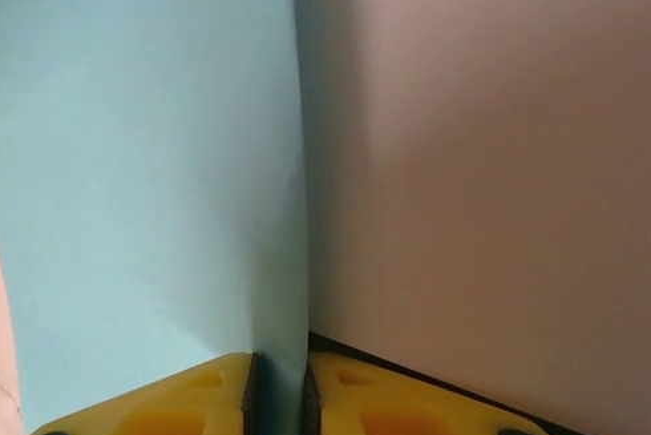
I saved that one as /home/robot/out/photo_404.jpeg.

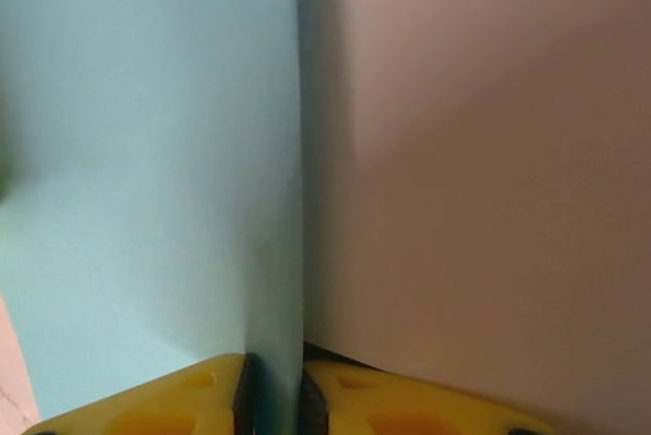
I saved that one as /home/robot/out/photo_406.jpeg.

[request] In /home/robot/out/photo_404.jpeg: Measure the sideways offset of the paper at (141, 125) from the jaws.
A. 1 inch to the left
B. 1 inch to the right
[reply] A
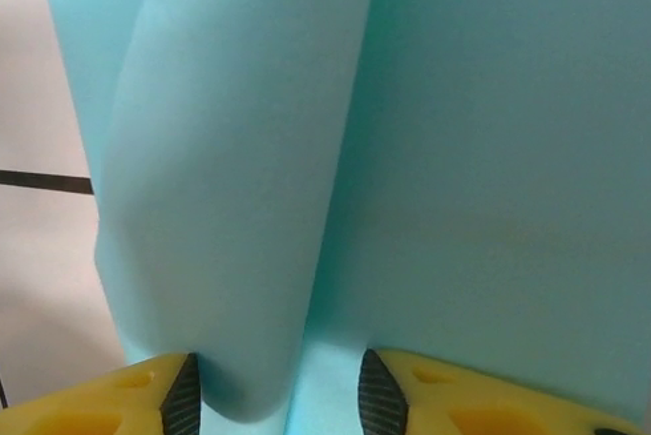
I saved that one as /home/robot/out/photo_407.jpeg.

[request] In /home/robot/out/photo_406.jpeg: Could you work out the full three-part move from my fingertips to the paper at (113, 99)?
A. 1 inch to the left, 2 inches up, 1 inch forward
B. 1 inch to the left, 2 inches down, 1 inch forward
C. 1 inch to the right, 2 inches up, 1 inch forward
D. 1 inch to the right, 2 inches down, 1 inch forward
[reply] A
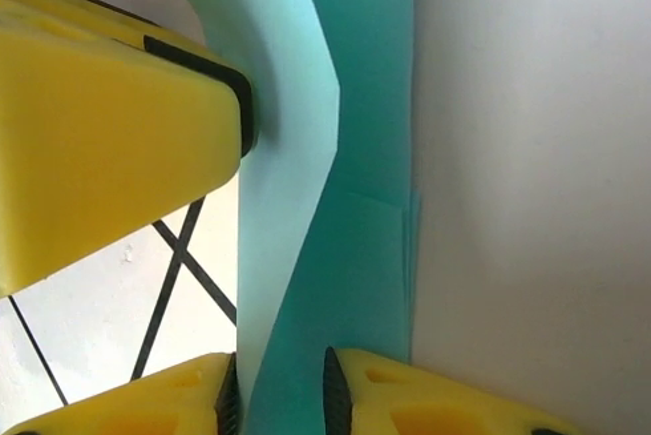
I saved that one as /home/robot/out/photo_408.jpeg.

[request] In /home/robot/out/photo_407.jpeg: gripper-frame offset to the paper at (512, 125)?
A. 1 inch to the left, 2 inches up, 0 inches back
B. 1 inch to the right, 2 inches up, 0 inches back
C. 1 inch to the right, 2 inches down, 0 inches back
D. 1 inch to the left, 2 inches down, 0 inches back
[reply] B
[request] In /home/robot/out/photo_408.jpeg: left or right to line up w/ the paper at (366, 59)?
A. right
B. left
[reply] A
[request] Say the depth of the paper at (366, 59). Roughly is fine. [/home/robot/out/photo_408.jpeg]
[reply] 3 inches
